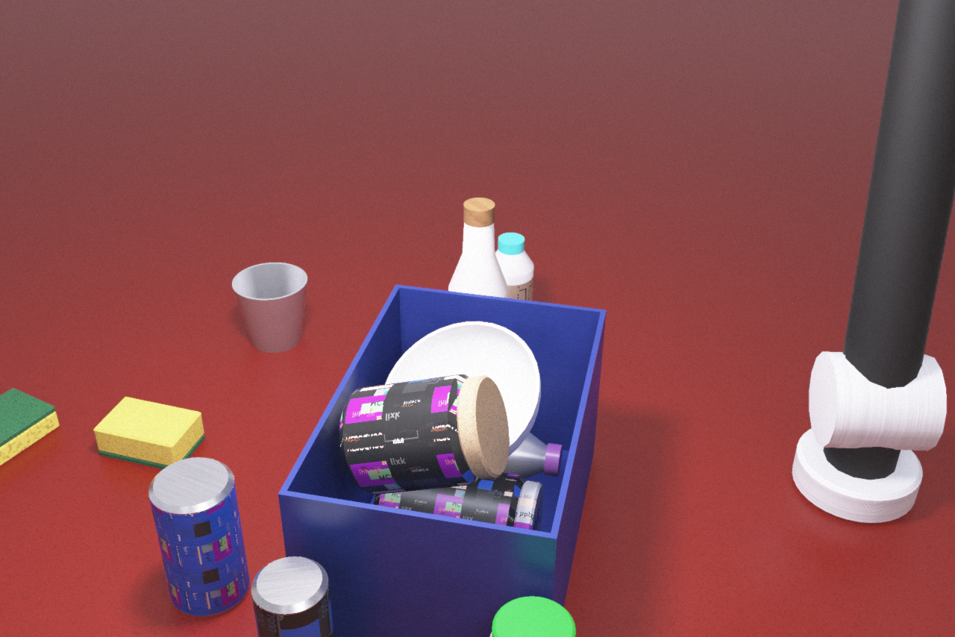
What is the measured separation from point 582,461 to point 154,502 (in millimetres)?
347

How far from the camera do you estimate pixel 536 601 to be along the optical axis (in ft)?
2.34

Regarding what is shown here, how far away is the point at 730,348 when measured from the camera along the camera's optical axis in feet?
3.95

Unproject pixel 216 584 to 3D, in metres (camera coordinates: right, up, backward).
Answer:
(-0.211, -0.215, -0.843)

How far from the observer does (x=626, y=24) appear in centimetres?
226.2

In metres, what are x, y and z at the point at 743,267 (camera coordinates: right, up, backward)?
(0.349, 0.067, -1.365)

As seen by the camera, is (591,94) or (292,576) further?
(591,94)

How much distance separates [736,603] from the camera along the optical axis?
0.88 metres

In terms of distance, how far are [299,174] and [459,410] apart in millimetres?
916

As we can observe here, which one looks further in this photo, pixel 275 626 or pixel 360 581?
pixel 360 581

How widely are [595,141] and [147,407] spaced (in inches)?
36.75

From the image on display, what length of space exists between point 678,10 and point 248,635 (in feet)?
6.23

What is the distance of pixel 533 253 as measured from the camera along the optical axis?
4.568 ft

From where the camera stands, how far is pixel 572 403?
3.316 feet

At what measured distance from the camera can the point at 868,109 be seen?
184.8cm

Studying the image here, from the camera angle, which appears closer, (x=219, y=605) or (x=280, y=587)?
(x=280, y=587)

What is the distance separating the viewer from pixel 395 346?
0.99 meters
